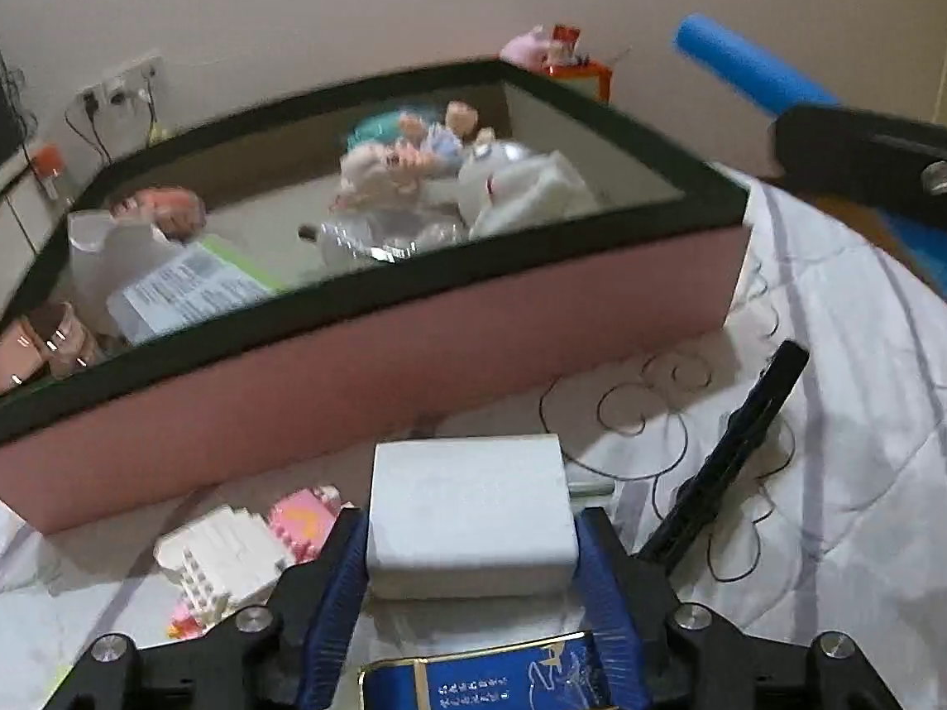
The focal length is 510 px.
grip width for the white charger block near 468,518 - 1.8 in
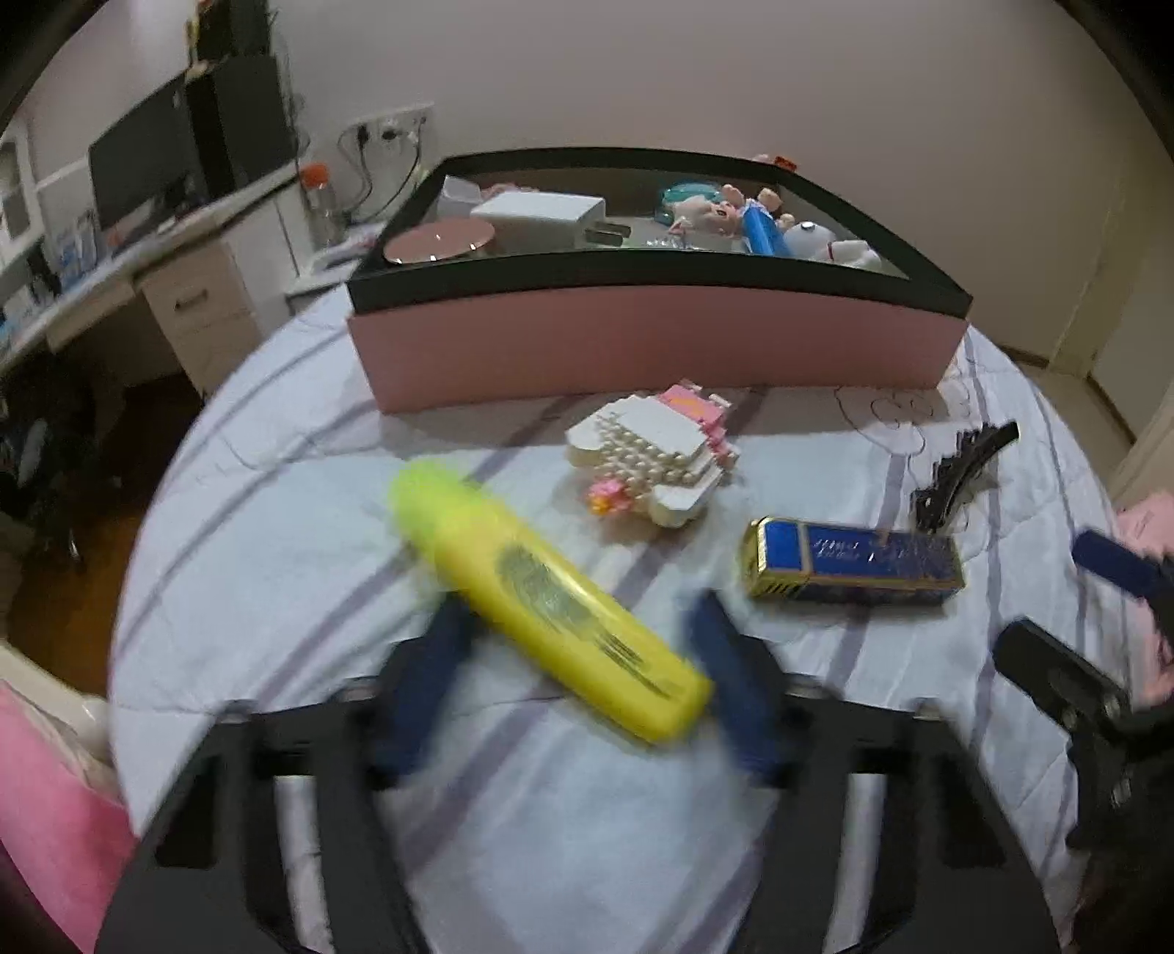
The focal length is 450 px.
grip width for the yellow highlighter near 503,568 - 0.9 in
